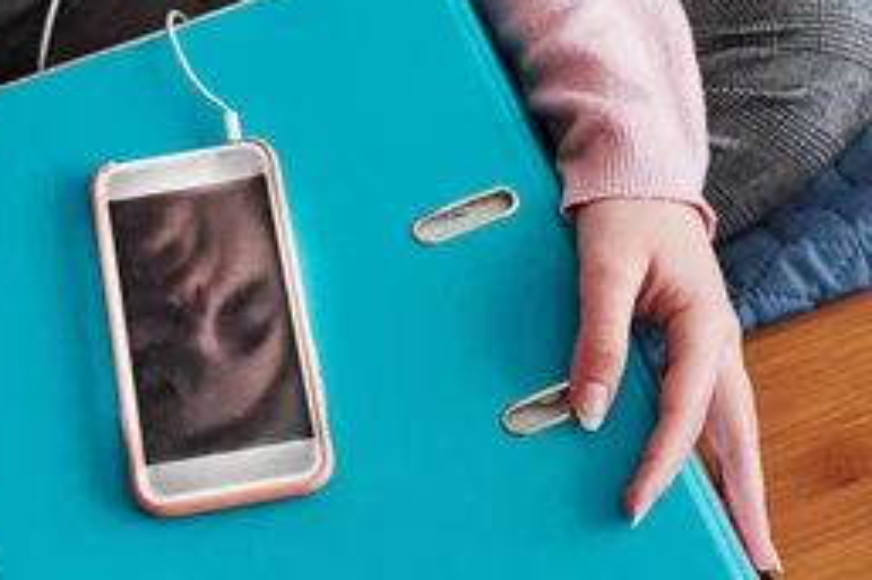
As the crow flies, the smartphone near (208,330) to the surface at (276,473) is 6.2 centimeters.
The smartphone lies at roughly 112.6 centimeters from the camera.
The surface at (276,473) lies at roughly 110.3 centimeters from the camera.
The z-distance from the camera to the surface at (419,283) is 113.5 centimeters.
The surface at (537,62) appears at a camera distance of 120.6 centimeters.
